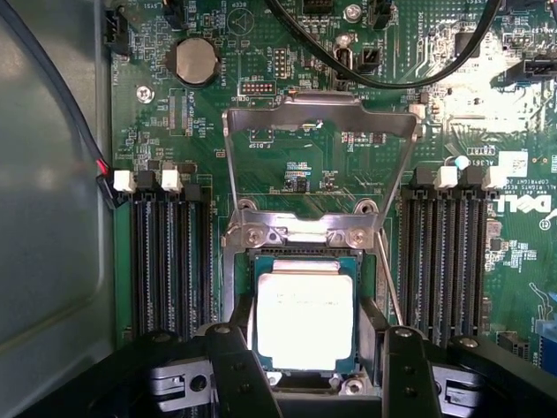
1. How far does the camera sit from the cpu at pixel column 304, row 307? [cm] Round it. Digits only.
14
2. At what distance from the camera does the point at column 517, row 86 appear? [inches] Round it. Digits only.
6
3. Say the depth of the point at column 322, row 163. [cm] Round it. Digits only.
16
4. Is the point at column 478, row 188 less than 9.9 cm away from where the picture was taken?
No
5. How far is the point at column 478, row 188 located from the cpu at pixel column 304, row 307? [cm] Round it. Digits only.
9
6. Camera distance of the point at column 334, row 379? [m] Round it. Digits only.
0.16
